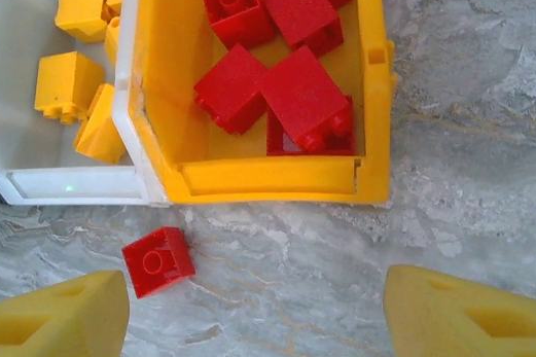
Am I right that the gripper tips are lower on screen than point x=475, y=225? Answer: yes
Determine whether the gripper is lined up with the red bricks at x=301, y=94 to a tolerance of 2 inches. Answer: yes
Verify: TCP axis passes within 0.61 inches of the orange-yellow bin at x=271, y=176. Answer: no
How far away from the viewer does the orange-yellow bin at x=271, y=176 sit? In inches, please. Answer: ~8.1 inches
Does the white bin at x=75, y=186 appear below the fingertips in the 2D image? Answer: no
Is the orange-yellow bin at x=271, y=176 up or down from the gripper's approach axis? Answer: down
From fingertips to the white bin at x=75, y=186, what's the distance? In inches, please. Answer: ~7.3 inches
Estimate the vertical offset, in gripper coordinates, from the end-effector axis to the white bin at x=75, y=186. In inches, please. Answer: 2.4 inches down
